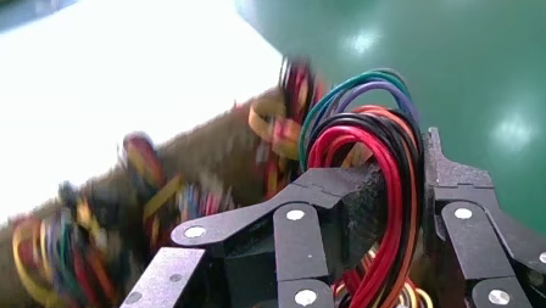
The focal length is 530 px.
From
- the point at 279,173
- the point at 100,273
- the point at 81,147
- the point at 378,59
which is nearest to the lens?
the point at 100,273

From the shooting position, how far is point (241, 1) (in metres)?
2.290

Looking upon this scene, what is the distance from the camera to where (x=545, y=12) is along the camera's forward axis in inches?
73.60

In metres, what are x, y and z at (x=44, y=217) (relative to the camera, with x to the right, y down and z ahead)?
(-0.138, 0.039, 0.361)

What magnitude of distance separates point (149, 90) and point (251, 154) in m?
0.515

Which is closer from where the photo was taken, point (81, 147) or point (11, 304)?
point (11, 304)

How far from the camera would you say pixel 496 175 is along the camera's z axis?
140.3cm

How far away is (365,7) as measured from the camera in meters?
2.105

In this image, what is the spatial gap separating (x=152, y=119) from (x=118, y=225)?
491 mm

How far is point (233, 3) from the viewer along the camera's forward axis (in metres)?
2.301

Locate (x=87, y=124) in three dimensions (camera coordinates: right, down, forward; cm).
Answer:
(-26.9, -4.4, 85.0)

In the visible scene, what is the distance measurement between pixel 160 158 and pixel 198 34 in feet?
2.111

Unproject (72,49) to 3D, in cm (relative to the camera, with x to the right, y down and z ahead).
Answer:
(-34.5, -18.6, 101.0)

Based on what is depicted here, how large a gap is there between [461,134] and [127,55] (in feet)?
3.273

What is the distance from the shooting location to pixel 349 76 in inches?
71.71

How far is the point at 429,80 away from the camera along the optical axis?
5.682 ft

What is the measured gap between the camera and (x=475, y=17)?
1930mm

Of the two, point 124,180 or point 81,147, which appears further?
point 81,147

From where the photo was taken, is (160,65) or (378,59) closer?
(160,65)

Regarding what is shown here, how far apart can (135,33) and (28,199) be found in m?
0.374

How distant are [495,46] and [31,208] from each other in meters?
1.751

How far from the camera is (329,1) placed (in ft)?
7.147

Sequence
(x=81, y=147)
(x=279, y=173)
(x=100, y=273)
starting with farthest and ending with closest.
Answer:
(x=81, y=147), (x=279, y=173), (x=100, y=273)
